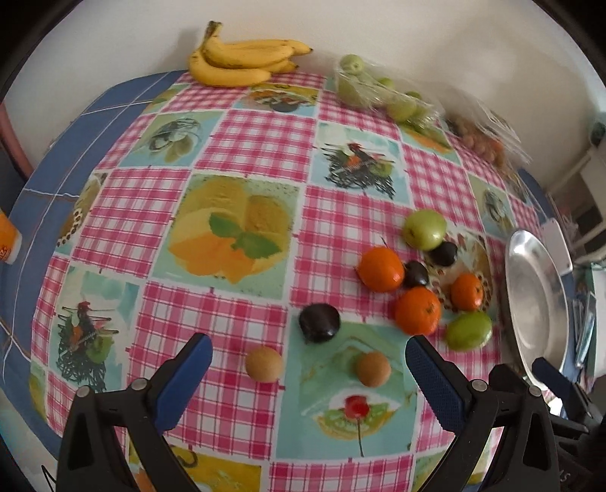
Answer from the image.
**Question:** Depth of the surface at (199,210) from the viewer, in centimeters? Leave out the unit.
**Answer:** 19.9

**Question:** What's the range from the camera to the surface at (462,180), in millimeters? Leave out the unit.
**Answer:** 286

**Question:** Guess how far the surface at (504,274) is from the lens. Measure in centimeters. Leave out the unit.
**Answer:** 23.3

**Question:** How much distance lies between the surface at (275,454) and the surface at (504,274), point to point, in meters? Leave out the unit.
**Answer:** 0.336

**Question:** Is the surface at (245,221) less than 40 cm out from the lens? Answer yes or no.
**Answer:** yes

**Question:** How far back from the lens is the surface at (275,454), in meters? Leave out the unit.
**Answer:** 0.131

